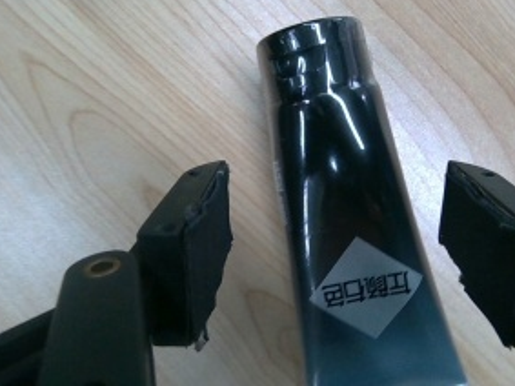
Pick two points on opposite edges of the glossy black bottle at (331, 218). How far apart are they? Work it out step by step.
Real size: about 4.2 cm
Opposite edges: (288, 231), (407, 196)
Size in the image = sqrt((407 - 288)^2 + (231 - 196)^2) = 124 px
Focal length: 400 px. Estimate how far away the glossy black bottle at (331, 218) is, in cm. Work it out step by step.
Depth = focal length * real size / size in the image = 400 * 4.2 / 124 = 13.5 cm
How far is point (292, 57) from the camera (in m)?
0.130
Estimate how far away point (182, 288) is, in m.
0.070
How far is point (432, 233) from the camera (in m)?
0.159
